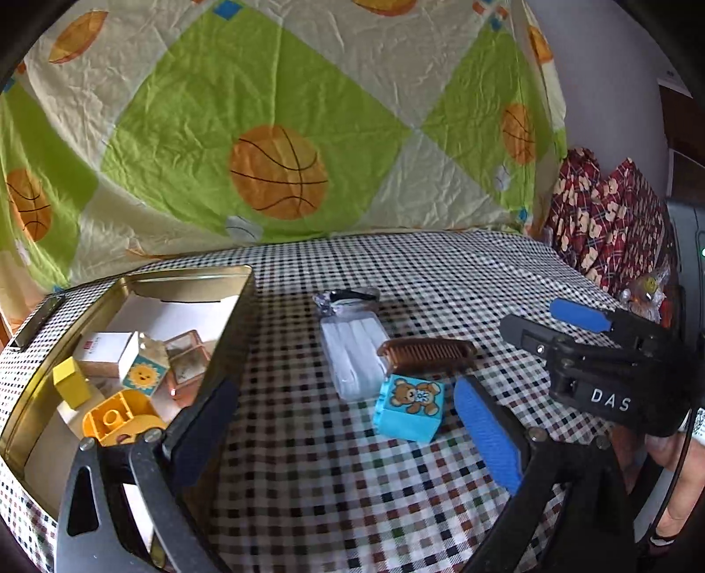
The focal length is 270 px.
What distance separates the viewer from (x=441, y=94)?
370 mm

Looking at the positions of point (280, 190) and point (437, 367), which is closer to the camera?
point (437, 367)

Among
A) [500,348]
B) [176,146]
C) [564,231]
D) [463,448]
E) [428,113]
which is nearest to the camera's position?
[463,448]

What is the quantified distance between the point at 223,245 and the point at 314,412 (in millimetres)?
364

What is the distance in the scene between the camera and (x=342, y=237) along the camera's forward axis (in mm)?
491

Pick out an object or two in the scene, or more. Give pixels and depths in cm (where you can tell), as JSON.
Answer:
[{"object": "gold tin", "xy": [234, 320], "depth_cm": 20.3}, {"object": "clear plastic case", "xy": [353, 357]}, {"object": "brown comb", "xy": [428, 353], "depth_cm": 19.8}, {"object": "blue bear block", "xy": [410, 412], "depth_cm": 15.1}, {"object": "clear wrapper", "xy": [348, 298]}, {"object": "basketball-print quilt", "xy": [278, 172], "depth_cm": 37.4}]

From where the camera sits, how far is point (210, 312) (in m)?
0.280

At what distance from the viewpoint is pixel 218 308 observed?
0.939ft

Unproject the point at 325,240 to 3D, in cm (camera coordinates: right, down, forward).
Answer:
(-3.5, -11.1, 48.4)

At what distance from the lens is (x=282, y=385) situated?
0.675 feet

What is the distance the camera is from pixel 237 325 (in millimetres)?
209

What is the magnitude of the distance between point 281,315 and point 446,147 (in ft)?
1.416

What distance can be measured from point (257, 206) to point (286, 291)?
16.4 centimetres

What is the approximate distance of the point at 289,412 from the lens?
0.603ft

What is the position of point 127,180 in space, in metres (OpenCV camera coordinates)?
(-0.348, -0.194, 0.293)

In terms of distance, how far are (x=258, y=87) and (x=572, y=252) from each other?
0.852 metres

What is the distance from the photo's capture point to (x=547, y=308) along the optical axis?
303 mm

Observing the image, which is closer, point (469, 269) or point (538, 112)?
point (469, 269)
